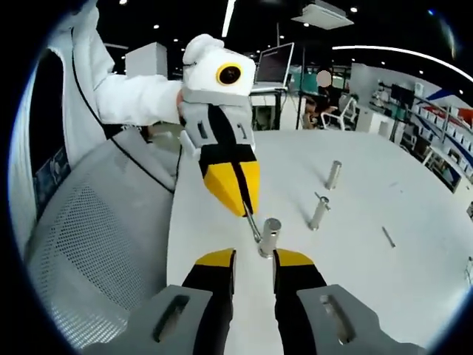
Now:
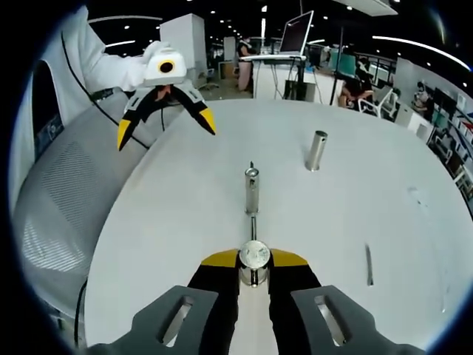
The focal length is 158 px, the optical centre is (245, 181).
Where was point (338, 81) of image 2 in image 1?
[302, 100]
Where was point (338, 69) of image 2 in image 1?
[301, 88]
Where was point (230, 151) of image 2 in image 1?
[267, 187]
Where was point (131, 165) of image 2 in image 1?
[161, 212]
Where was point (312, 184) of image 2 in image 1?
[336, 199]
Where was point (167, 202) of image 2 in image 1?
[241, 242]
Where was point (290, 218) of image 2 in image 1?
[336, 225]
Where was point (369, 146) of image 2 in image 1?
[355, 160]
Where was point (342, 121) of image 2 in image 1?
[328, 143]
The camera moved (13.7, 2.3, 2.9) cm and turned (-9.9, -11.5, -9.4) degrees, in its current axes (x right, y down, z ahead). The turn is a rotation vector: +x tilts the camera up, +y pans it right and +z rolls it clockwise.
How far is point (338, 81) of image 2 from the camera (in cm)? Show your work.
Same point in image 1: (302, 100)
Lens distortion: too large to triangulate
Depth ≈ 142.8 cm
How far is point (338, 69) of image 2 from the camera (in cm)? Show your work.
Same point in image 1: (301, 88)
Lens distortion: too large to triangulate
Depth ≈ 116.5 cm
